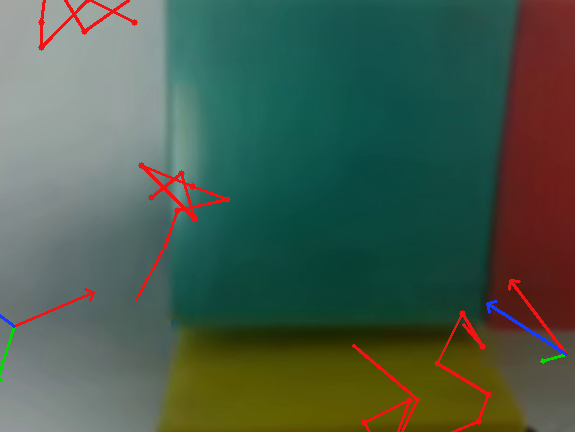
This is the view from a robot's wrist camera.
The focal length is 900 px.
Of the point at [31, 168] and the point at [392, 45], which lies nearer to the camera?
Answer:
the point at [392, 45]
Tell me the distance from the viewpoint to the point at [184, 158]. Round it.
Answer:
approximately 11 cm
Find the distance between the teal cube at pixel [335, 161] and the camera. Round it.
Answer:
approximately 11 cm
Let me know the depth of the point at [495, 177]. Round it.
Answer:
approximately 11 cm
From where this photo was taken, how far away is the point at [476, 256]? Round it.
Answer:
approximately 12 cm
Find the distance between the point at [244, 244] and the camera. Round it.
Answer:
approximately 11 cm
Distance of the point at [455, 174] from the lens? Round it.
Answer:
approximately 11 cm
